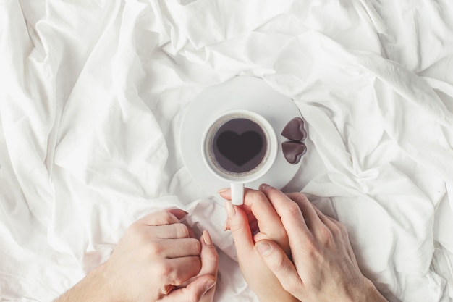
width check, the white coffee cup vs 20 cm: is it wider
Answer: No
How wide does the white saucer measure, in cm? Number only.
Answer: 15
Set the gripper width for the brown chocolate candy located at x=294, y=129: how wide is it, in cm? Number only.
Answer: 3
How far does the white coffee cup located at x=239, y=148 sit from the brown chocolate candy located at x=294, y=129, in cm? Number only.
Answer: 8
